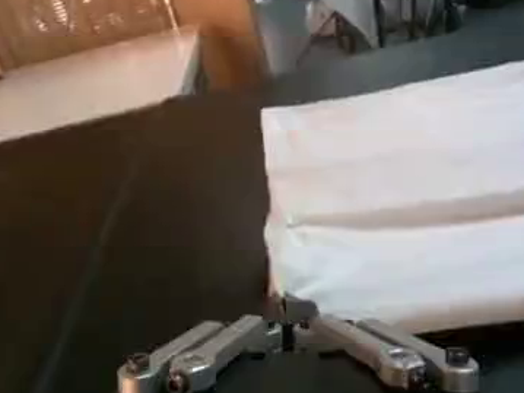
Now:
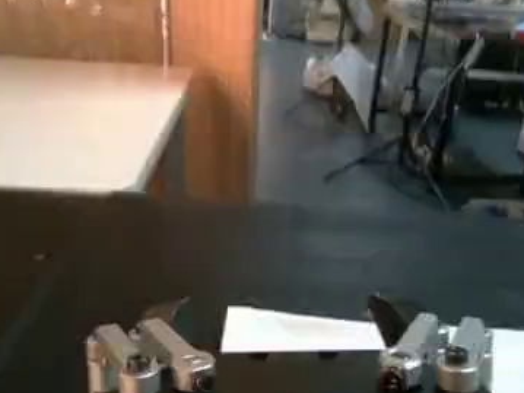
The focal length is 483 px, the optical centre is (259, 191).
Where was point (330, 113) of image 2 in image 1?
[339, 48]
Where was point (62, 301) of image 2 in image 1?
[152, 151]
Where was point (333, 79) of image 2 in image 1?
[334, 15]
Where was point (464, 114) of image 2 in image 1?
[473, 11]
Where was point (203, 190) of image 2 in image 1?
hidden
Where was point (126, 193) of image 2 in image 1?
[176, 97]
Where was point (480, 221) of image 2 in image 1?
[433, 39]
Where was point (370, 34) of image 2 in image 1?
out of view
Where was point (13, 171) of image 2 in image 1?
[91, 111]
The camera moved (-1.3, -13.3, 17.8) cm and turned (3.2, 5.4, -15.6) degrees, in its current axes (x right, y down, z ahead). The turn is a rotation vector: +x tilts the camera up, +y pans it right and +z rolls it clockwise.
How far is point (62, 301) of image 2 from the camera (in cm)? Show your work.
In image 1: (152, 151)
Lens distortion: small
Without the rotation = (152, 151) rotated by (-3.2, -5.4, 15.6) degrees = (116, 143)
Disparity in y = 143 - 301 = -158 px
Pixels from centre = 143 - 191 = -48 px
Depth = (focal length × move down - pixels from centre × move ahead) / disparity = (483 × (-13.3) - (-48) × 17.8) / (-158) = (-6423.9 - (-854.4)) / (-158) = -5569.5 / (-158) = 35.2 cm
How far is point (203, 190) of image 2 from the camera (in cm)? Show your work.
In image 1: hidden, so can't triangulate
Estimated depth ≈ 109.9 cm
